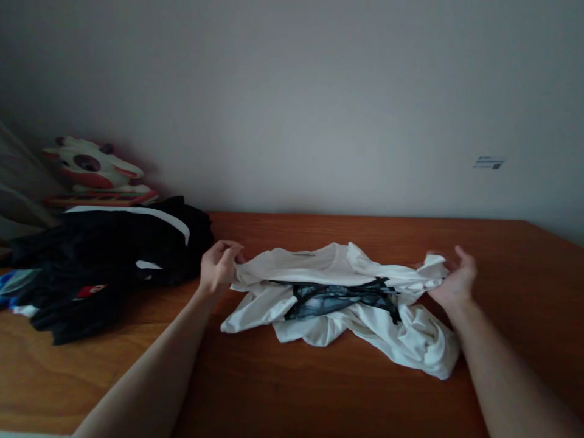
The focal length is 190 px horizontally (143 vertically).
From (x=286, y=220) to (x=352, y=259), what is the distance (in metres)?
0.288

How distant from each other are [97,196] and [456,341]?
107.3 centimetres

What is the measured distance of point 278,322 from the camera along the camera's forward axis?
323mm

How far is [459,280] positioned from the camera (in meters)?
0.295

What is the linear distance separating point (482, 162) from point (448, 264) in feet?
1.795

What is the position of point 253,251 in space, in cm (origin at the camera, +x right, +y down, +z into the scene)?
(-10.2, 11.7, 51.2)

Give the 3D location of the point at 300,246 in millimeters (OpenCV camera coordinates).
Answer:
(24, 103, 525)

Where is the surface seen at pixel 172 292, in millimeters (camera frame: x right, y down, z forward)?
(-239, 197, 397)

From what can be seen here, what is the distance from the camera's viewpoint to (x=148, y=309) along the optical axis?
0.360 metres

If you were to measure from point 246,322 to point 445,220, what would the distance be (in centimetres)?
75.0

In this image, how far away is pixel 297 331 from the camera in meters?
0.295

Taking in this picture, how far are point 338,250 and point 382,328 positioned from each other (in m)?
0.240

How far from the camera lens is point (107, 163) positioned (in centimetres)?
62.2

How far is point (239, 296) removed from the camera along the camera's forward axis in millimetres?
367

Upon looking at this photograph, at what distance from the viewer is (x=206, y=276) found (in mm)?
343

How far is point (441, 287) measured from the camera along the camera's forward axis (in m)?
0.316

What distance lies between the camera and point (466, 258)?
306 millimetres

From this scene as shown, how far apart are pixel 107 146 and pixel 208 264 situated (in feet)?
2.042
